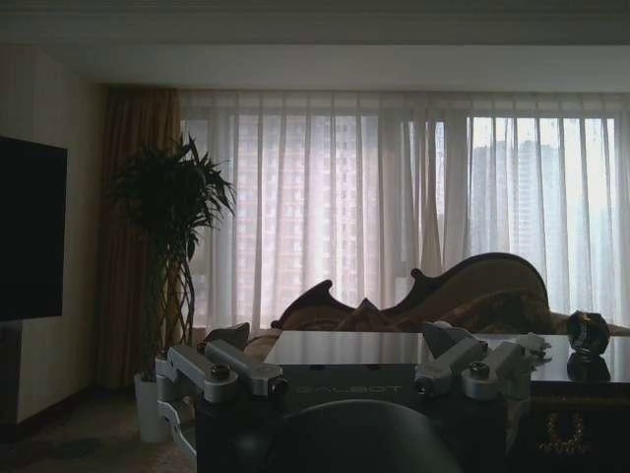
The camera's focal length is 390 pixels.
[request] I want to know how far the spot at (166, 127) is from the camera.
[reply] 289.1 cm.
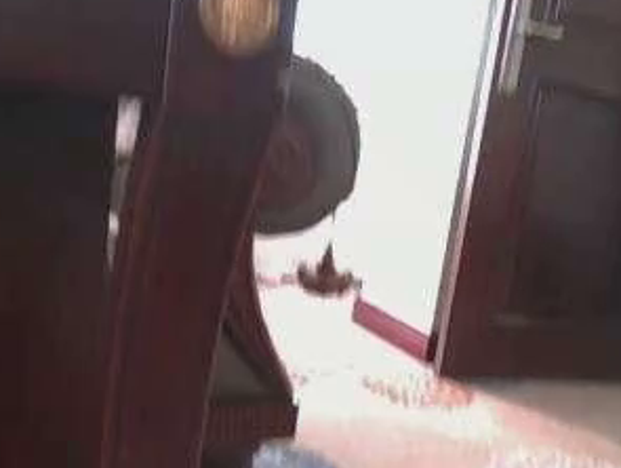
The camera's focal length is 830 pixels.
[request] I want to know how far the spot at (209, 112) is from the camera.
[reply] 45.9 cm.
